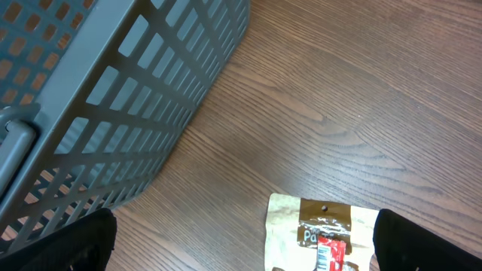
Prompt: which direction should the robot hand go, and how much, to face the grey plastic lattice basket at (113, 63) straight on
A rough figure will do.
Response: 75 mm to the left, 48 mm up.

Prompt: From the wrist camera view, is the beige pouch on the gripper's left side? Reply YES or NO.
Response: NO.

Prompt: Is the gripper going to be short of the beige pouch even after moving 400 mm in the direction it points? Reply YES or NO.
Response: NO.

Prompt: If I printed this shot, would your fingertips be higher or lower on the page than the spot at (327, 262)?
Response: Higher.

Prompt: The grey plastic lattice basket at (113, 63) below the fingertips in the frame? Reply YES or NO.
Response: NO.

